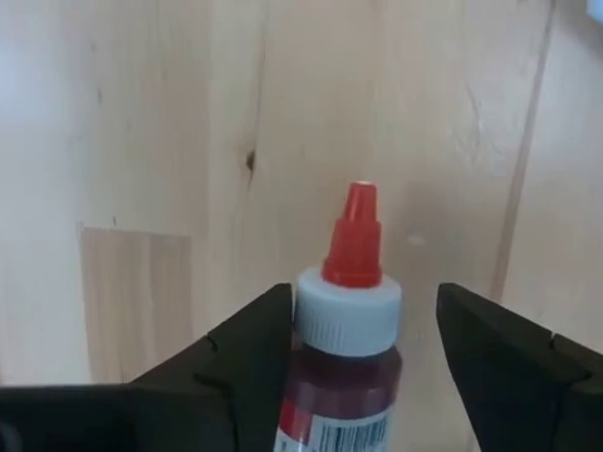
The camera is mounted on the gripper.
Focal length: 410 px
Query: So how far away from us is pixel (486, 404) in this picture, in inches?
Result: 3.1
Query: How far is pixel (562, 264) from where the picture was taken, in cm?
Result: 11.2
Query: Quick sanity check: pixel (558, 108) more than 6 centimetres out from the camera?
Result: Yes
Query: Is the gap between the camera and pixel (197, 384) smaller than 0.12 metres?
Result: Yes
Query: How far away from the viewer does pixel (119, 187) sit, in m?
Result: 0.130
